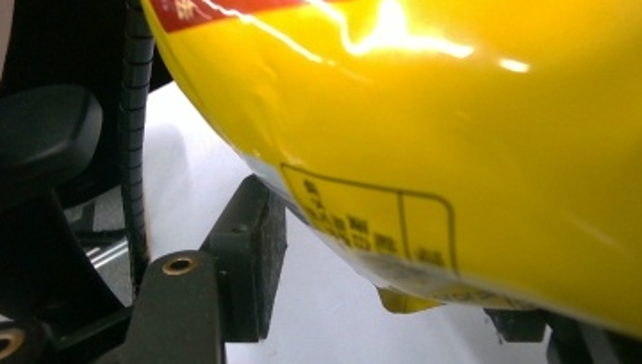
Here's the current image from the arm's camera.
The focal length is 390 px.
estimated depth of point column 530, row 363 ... 13 centimeters
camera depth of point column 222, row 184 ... 24 centimeters
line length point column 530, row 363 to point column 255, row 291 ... 11 centimeters
